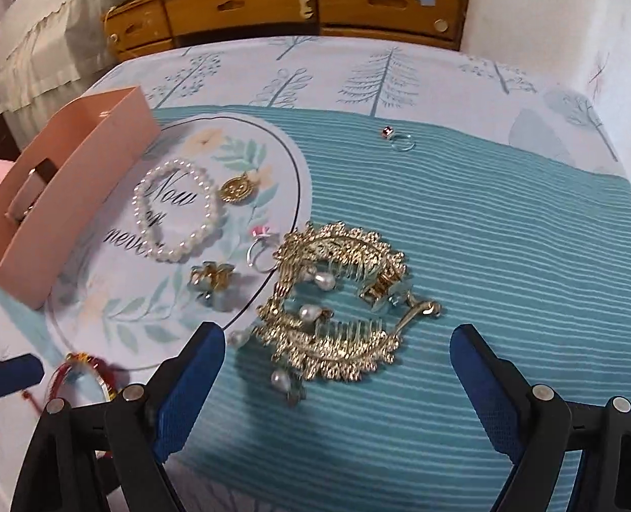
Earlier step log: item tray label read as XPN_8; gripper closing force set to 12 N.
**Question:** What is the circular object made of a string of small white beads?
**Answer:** A pearl-like beaded bracelet

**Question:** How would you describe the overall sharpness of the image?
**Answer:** Slightly soft, but the main objects are clear

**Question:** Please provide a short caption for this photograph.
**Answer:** A robotic gripper is positioned above a table on which assorted jewellery and hair accessories are laid out.

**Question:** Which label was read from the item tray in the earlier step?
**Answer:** XPN_8

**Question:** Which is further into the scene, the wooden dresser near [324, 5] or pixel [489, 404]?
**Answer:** The wooden dresser near [324, 5]

